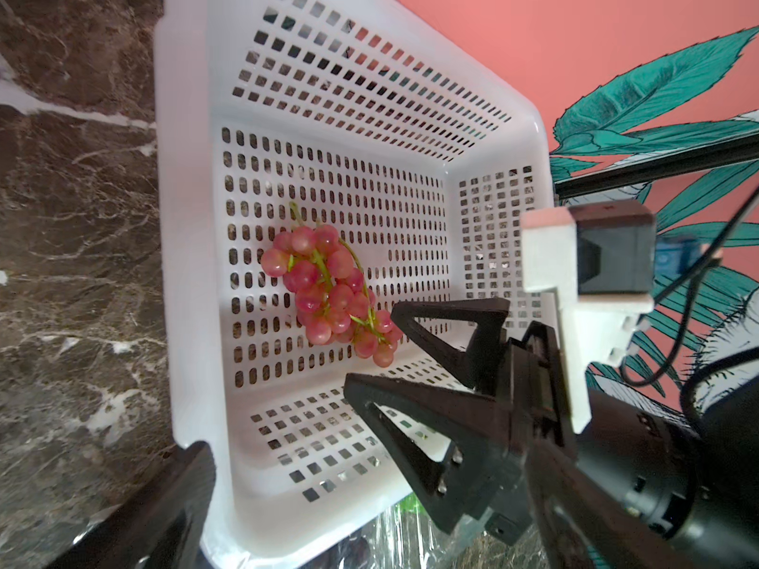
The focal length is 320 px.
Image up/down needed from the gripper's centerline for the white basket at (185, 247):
Up
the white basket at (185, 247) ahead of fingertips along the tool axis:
4.5 cm
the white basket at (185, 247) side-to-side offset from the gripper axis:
Left by 6.5 cm
